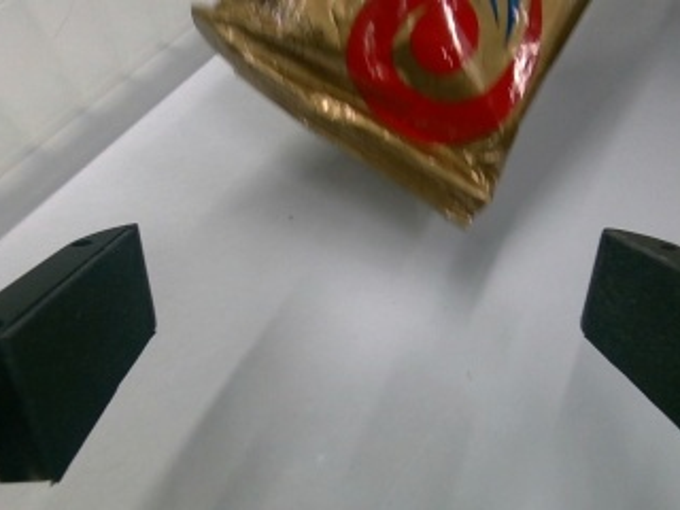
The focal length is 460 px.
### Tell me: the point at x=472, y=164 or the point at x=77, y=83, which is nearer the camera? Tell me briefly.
The point at x=472, y=164, it seems.

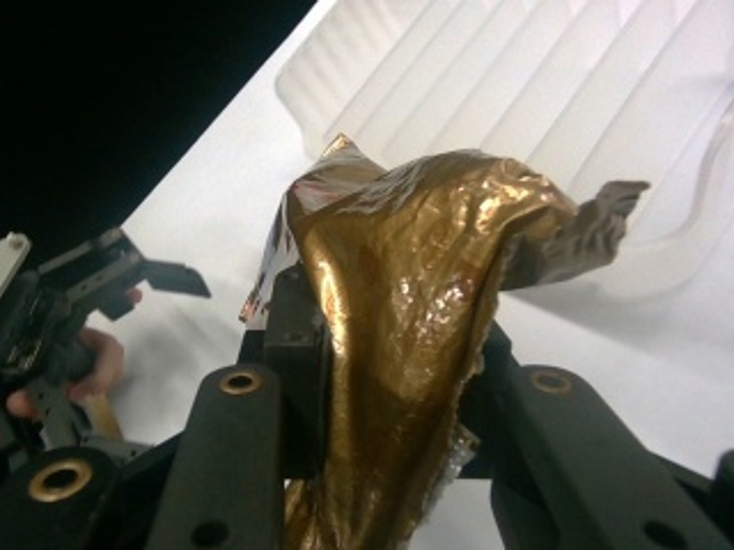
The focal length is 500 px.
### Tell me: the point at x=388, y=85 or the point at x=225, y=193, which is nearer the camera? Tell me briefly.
The point at x=388, y=85, it seems.

